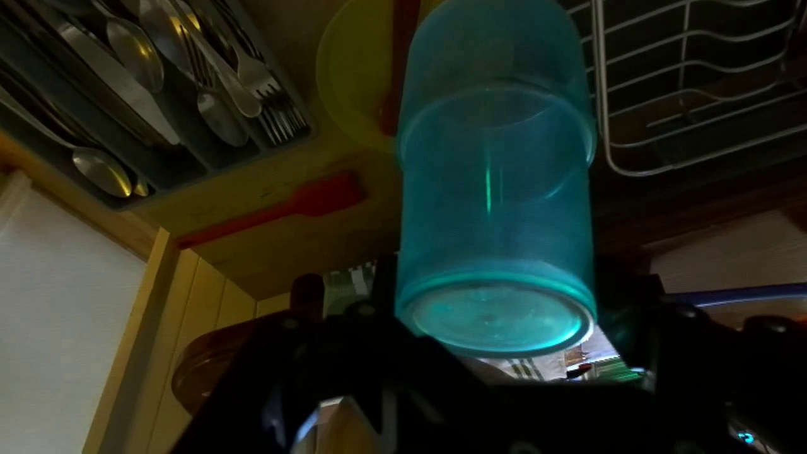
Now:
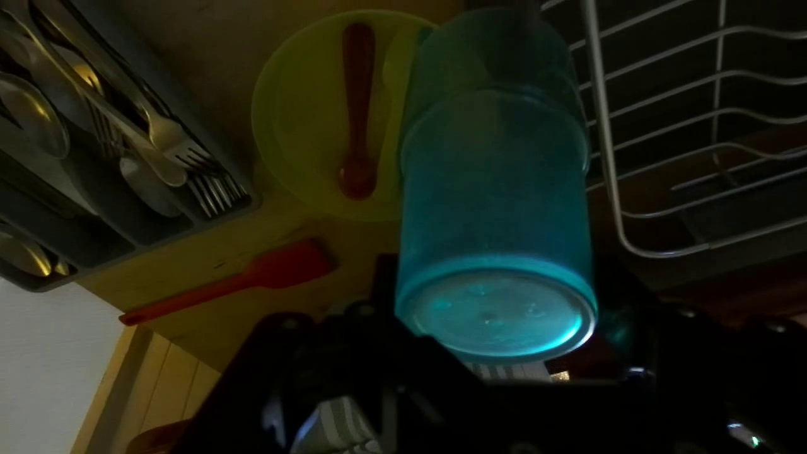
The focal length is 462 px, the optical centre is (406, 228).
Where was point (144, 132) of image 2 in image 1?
[232, 70]
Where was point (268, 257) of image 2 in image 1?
[310, 187]
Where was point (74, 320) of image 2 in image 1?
[74, 273]
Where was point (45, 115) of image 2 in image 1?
[146, 55]
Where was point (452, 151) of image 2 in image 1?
moved
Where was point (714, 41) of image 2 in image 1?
[683, 7]
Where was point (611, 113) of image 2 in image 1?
[607, 61]
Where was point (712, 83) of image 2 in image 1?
[681, 40]
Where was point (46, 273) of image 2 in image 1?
[127, 195]
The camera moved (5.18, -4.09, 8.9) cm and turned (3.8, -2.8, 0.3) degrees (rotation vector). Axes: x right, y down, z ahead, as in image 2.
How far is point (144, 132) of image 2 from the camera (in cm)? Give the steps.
In image 1: (232, 70)
Lens distortion: small
Without the rotation = (232, 70) rotated by (-3.8, 2.8, -0.3) degrees = (260, 107)
Disparity in x = 260 − 144 = 116 px
Pixels from centre = 260 − 406 = -146 px
Depth = (focal length × move right − pixels from centre × move ahead) / disparity = (462 × 5.18 − (-146) × 8.9) / 116 = (2393.16 − (-1299.4)) / 116 = 3692.56 / 116 = 31.8 cm
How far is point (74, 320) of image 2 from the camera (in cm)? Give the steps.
In image 1: (74, 273)
Lens distortion: small
Without the rotation = (74, 273) rotated by (-3.8, 2.8, -0.3) degrees = (105, 304)
Disparity in x = 105 − 74 = 31 px
Pixels from centre = 105 − 406 = -301 px
Depth = (focal length × move right − pixels from centre × move ahead) / disparity = (462 × 5.18 − (-301) × 8.9) / 31 = (2393.16 − (-2678.9)) / 31 = 5072.06 / 31 = 163.6 cm
